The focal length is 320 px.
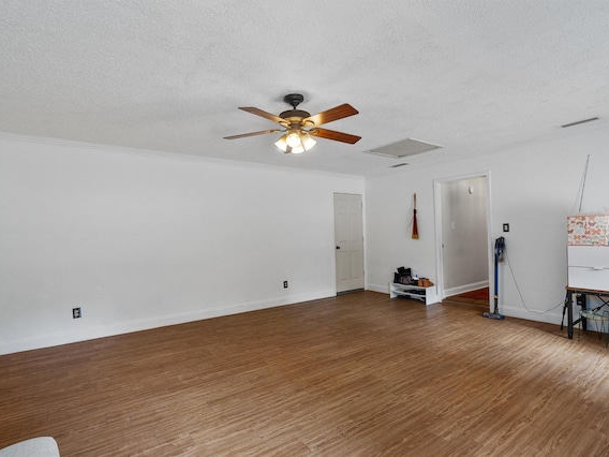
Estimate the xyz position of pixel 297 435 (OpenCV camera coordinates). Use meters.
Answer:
(-0.04, 1.33, 2.09)

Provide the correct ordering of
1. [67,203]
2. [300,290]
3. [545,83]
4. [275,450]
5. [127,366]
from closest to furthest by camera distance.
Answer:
[275,450]
[545,83]
[127,366]
[67,203]
[300,290]

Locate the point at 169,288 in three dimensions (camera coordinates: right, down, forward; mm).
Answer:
(-1918, 850, 4666)

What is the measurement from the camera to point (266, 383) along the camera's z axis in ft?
9.26

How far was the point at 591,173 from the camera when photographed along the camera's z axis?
380cm

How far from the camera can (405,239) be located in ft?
20.1

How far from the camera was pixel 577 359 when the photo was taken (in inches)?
120

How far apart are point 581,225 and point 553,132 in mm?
1192

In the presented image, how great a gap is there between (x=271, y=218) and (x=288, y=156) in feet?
4.01

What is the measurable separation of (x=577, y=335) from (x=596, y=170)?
196 cm

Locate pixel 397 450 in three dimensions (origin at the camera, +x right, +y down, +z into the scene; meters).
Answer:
(0.55, 1.31, 1.90)

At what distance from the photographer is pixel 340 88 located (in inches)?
102

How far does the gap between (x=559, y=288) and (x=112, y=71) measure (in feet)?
17.5

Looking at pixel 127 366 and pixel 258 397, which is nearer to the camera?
pixel 258 397

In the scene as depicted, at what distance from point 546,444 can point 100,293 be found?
466 cm

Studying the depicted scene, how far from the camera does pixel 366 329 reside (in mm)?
4199

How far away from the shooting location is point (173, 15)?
174cm

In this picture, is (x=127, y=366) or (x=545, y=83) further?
(x=127, y=366)

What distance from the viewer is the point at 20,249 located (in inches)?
148

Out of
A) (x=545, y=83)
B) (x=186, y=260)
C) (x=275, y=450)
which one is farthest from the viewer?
(x=186, y=260)

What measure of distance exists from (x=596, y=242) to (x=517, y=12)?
2881 millimetres

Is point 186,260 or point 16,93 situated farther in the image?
point 186,260

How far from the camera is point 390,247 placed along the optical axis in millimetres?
6376
